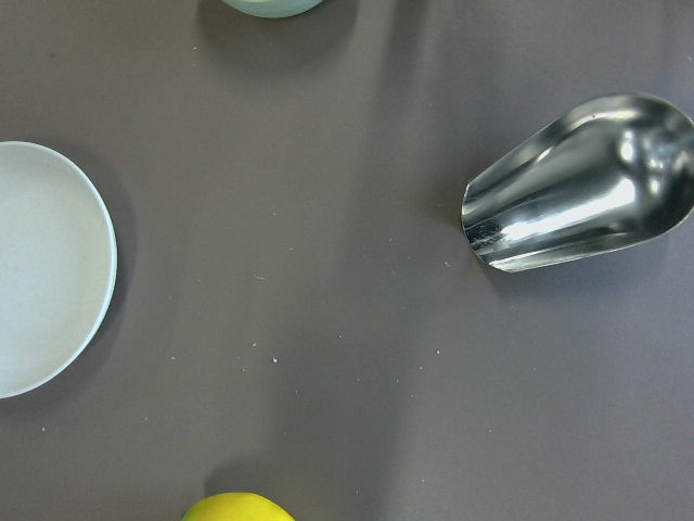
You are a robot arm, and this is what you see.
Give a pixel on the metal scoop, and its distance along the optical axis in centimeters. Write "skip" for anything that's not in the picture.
(580, 185), 33 cm
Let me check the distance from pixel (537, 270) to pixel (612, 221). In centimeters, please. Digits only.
6
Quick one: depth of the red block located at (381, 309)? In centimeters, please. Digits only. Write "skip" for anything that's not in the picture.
skip
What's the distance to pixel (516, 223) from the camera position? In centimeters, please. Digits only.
34
